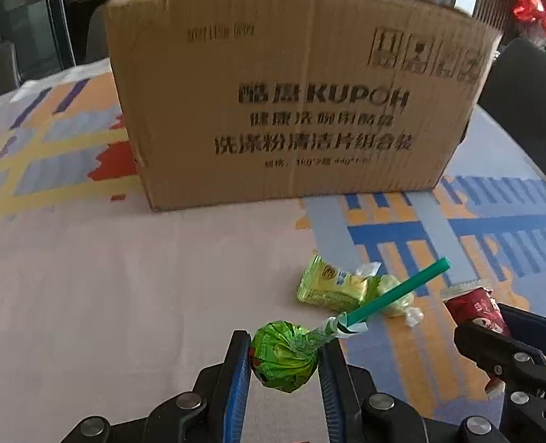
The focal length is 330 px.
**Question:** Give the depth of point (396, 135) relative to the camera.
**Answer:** 20 centimetres

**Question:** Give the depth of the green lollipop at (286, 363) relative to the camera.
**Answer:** 10 centimetres

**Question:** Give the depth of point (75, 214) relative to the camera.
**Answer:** 23 centimetres

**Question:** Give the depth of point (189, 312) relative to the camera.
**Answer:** 18 centimetres

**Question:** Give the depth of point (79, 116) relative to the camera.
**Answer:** 35 centimetres

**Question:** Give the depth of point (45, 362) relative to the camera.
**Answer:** 15 centimetres

